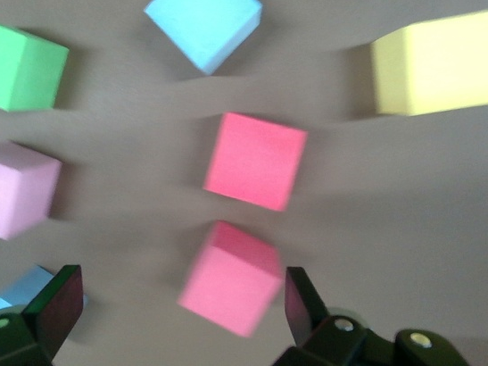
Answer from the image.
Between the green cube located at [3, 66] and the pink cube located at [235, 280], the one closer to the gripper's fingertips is the pink cube.
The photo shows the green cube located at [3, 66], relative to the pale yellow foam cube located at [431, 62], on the left.
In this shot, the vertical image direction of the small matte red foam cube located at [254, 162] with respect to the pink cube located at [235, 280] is up.
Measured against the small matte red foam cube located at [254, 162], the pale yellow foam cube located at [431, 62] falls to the right in the image.
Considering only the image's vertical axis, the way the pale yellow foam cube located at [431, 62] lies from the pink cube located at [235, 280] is up.
